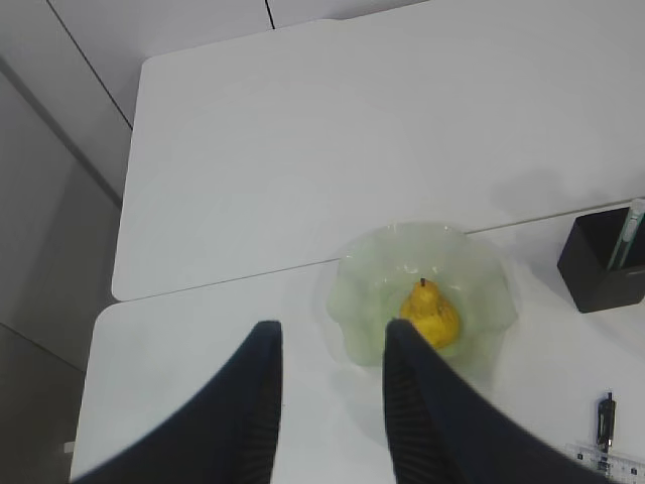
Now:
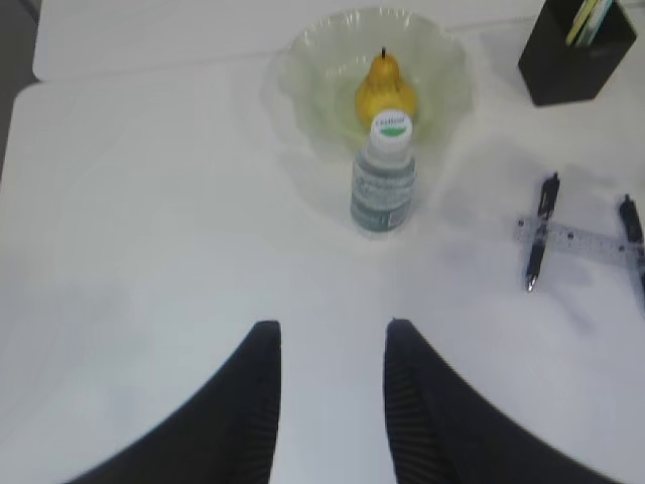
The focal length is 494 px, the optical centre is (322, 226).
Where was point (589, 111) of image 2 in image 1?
[634, 316]
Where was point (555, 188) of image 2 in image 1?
[612, 411]
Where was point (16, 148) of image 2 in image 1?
[95, 367]
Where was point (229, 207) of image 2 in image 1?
[284, 429]
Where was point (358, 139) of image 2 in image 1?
hidden
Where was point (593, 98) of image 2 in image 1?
[638, 302]
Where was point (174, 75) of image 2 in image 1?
[234, 287]
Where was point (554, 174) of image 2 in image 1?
[609, 394]
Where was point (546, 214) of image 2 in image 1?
[605, 444]
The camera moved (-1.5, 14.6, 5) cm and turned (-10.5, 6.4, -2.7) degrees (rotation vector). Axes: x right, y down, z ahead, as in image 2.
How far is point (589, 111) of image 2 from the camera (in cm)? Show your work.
In image 1: (634, 316)
Lens distortion: small
Without the rotation = (634, 316) rotated by (10.5, -6.4, 2.7) degrees = (555, 234)
Disparity in y = 234 - 111 = 123 px
Pixels from centre = 234 - 226 = 8 px
Depth = (focal length * move down - pixels from centre * move ahead) / disparity = (494 * 14.6 - 8 * 5) / 123 = (7212.4 - 40) / 123 = 7172.4 / 123 = 58.3 cm
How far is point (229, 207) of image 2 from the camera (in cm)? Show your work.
In image 1: (284, 429)
Lens distortion: small
Without the rotation = (284, 429) rotated by (10.5, -6.4, 2.7) degrees = (224, 329)
Disparity in y = 329 - 207 = 122 px
Pixels from centre = 329 - 226 = 103 px
Depth = (focal length * move down - pixels from centre * move ahead) / disparity = (494 * 14.6 - 103 * 5) / 122 = (7212.4 - 515) / 122 = 6697.4 / 122 = 54.9 cm
